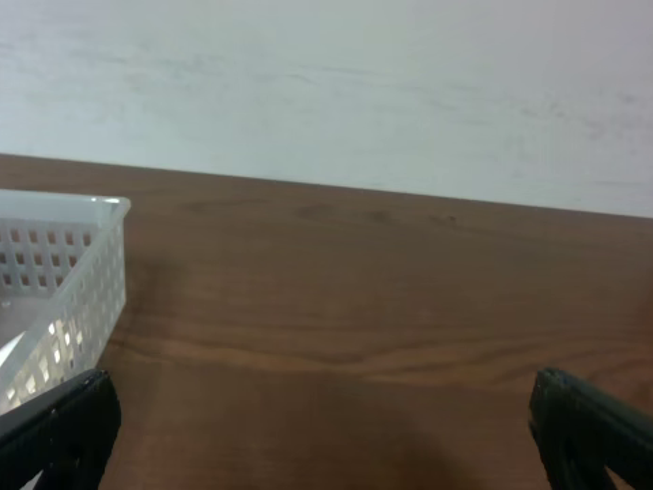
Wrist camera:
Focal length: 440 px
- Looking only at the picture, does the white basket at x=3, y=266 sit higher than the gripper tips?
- yes
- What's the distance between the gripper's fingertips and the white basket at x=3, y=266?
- roughly 349 millimetres
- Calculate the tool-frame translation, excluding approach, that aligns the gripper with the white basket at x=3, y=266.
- left: 246 millimetres; down: 88 millimetres
